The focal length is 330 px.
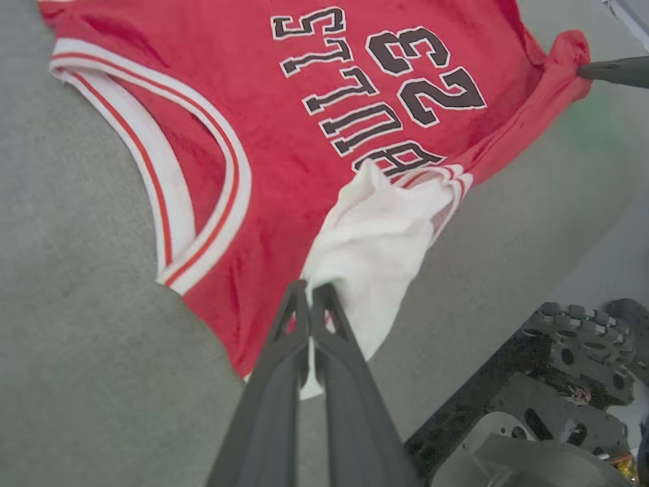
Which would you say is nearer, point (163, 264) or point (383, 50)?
point (163, 264)

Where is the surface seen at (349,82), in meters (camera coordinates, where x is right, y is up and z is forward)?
(0.018, 0.120, 0.245)

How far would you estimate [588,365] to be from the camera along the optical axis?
18.88 inches

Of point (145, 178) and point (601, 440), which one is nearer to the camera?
point (145, 178)

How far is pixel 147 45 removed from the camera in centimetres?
20.2

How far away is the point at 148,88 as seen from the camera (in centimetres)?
19.4

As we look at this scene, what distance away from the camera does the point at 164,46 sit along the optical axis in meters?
0.204

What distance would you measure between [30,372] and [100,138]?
12.9 centimetres

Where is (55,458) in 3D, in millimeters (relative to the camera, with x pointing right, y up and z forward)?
(-127, -102, 149)

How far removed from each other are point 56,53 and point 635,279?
3.413 feet

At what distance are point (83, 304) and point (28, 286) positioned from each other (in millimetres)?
29

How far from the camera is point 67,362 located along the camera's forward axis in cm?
15.7

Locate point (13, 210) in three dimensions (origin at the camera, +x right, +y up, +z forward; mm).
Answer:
(-166, 17, 166)

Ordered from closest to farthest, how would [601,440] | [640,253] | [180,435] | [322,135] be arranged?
[180,435] < [322,135] < [601,440] < [640,253]

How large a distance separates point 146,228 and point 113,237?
0.055 ft

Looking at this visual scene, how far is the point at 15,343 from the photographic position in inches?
6.05

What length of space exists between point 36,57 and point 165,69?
8.1 cm

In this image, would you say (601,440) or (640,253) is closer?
(601,440)

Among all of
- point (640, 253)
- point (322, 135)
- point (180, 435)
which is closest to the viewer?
point (180, 435)

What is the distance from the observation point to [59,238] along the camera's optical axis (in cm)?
16.8

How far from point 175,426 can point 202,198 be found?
0.121 metres

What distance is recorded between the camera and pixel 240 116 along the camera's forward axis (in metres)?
0.208

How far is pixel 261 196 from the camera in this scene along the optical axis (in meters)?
0.200
